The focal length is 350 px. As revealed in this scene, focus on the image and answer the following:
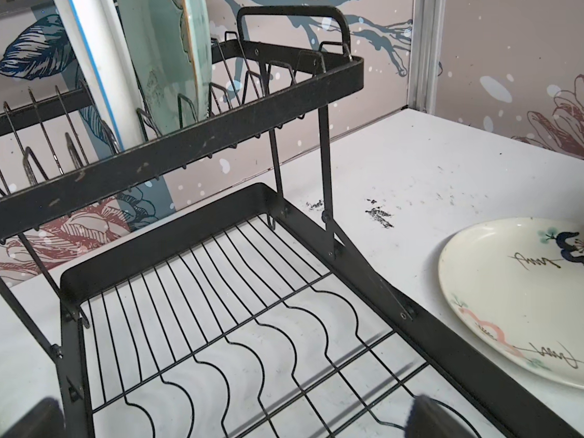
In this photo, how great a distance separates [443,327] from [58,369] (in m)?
0.297

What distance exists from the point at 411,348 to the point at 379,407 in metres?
0.059

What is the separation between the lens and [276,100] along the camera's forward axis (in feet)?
0.683

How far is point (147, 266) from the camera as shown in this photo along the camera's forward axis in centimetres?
43.7

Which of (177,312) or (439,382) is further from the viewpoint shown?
(177,312)

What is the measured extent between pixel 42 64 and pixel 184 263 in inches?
12.63

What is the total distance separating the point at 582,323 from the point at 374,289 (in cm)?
17.9

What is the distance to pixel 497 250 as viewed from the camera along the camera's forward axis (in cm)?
43.2

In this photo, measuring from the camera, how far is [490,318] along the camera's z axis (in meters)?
0.365

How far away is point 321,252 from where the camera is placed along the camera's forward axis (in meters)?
0.422

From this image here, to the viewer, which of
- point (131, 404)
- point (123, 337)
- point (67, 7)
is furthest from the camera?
point (123, 337)

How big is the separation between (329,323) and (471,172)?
0.347m

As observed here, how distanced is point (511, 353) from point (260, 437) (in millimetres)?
215

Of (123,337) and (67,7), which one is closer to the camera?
(67,7)

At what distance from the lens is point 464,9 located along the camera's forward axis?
0.677 m

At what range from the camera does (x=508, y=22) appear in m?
0.628

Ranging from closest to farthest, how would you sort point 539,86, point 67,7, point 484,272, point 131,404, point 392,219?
point 67,7 < point 131,404 < point 484,272 < point 392,219 < point 539,86

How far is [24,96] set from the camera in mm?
423

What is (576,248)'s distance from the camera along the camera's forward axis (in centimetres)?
42.1

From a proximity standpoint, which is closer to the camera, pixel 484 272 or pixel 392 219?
pixel 484 272

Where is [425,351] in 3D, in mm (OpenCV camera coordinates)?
(109, 105, 324)

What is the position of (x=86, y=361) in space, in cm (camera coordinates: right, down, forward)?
(-21.3, 13.9, 33.3)

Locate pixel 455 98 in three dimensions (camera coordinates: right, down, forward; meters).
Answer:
(0.316, -0.227, 0.769)
